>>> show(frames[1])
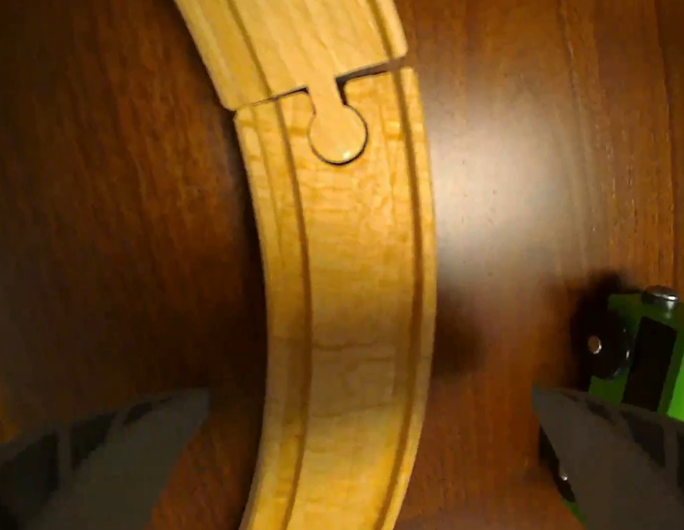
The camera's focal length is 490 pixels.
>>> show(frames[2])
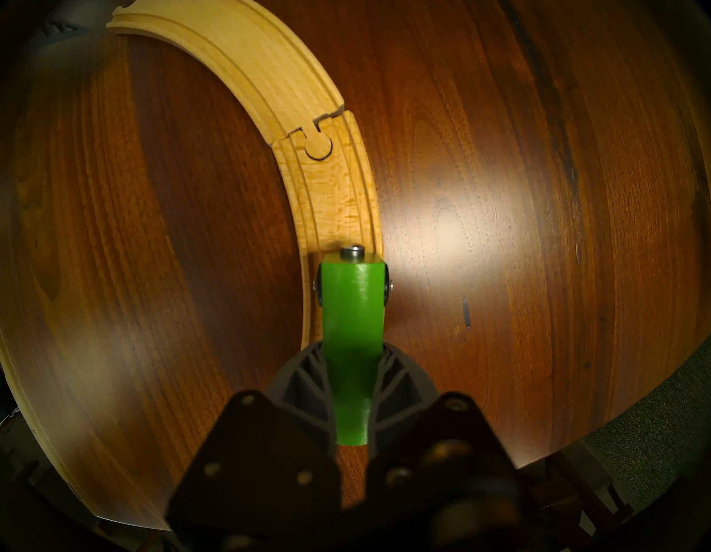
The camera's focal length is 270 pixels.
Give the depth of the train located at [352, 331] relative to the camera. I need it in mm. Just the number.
98

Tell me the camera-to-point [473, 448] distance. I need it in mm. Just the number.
56

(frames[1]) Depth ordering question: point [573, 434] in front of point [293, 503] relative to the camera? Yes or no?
yes

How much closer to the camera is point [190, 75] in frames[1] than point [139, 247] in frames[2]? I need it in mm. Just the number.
33

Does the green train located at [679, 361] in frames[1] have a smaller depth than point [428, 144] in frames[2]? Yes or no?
yes

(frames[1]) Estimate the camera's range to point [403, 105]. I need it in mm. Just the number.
102

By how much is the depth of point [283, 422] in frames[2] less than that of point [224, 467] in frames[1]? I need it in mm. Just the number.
61

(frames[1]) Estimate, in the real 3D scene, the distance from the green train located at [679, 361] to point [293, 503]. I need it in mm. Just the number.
101

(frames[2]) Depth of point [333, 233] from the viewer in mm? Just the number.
125

